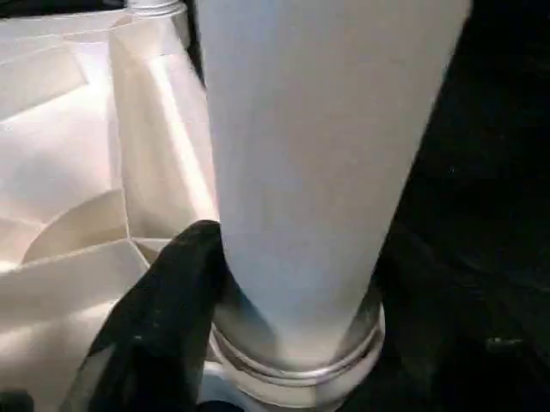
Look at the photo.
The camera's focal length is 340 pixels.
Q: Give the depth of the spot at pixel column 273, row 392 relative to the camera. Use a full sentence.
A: In this image, the depth of the spot at pixel column 273, row 392 is roughly 8.7 cm.
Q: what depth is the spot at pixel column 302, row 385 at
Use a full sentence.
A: From the lens, the spot at pixel column 302, row 385 is about 8.6 cm away.
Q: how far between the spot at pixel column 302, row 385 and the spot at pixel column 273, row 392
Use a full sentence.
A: As the crow flies, the spot at pixel column 302, row 385 to the spot at pixel column 273, row 392 is 0.8 cm.
